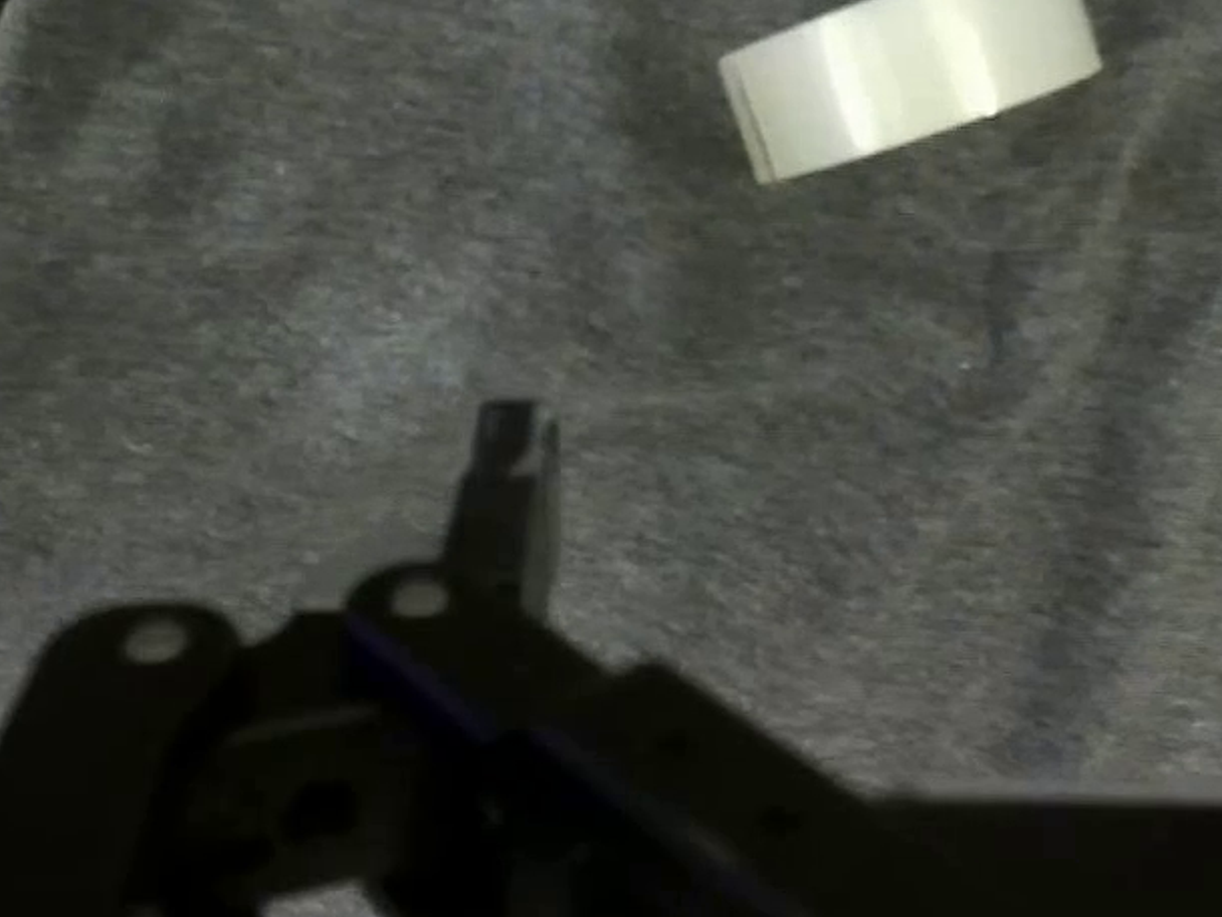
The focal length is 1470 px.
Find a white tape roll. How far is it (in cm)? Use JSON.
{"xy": [913, 63], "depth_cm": 21.0}
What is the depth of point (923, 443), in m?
0.252
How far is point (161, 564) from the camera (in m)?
0.246
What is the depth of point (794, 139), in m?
0.221
